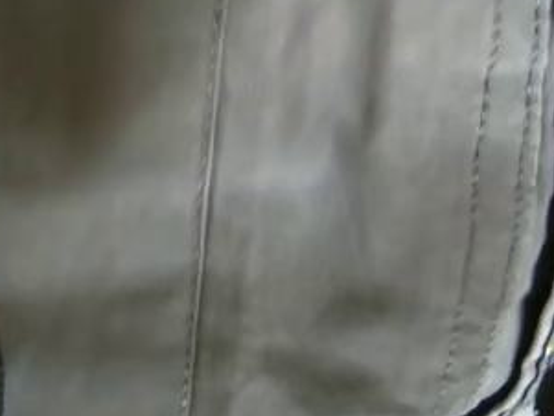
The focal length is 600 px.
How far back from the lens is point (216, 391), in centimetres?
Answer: Close to 12.8 cm.
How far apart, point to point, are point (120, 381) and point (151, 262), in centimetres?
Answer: That's roughly 2.7 cm.
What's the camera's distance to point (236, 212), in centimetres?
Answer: I'd estimate 11.5 cm.
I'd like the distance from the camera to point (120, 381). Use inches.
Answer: It's about 4.9 in away.
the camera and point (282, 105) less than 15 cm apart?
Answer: yep
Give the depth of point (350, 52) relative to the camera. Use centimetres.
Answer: Around 10.6 cm.
